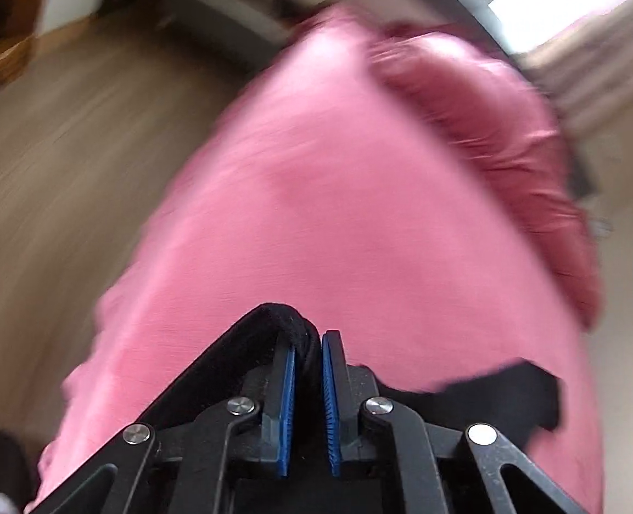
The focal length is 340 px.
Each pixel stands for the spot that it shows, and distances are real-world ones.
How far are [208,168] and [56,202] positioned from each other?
51.6 cm

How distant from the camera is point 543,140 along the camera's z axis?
2.959 feet

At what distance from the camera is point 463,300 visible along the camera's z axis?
0.46m

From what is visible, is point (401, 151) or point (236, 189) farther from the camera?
point (401, 151)

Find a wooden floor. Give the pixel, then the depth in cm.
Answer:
[41,129], 58.9 cm

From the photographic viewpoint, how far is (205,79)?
1033 millimetres

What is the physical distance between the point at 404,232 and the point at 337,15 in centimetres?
86.9

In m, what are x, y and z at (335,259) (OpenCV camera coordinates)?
(0.019, 0.003, 0.328)

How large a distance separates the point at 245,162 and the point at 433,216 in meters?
0.32

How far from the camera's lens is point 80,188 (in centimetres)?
61.8

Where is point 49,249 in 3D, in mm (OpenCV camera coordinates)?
(-535, -11, 524)

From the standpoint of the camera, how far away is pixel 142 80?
86.0 centimetres

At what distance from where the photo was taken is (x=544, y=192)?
892mm

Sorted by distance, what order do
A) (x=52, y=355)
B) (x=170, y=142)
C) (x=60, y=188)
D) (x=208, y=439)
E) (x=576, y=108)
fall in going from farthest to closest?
(x=576, y=108) > (x=170, y=142) > (x=60, y=188) > (x=52, y=355) > (x=208, y=439)

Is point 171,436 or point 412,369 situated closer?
point 171,436

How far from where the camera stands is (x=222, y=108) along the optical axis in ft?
3.35

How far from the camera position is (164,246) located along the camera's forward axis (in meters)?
0.25

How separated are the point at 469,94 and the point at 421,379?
2.409ft
